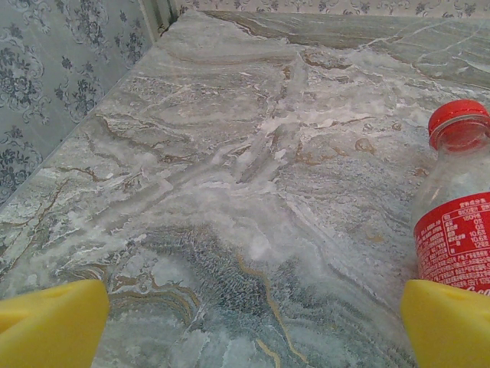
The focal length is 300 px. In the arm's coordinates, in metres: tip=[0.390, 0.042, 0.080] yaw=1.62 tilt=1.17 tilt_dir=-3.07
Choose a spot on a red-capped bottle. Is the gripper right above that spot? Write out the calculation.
Red-capped bottle: at (457, 208)
Going straight down, the gripper lands at: (261, 348)
Error right in the picture ~ 0.082 m
Error up in the picture ~ 0.037 m
Picture right, in the arm's axes = (cos(yaw), sin(yaw)) = (cos(1.62), sin(1.62)) = (-0.049, 0.999)
Picture up, in the arm's axes = (-sin(yaw), cos(yaw)) = (-0.999, -0.049)
Move = error right * picture right + error up * picture up = 0.082 * (-0.049, 0.999) + 0.037 * (-0.999, -0.049) = (-0.041, 0.080) m
New position = tip + move = (0.390, 0.042) + (-0.041, 0.080) = (0.349, 0.122) m
Distance to move = sqrt((-0.041)**2 + 0.080**2) = 0.090 m
Lined up (within 0.02 m)? 0.090 >= 0.02, so no
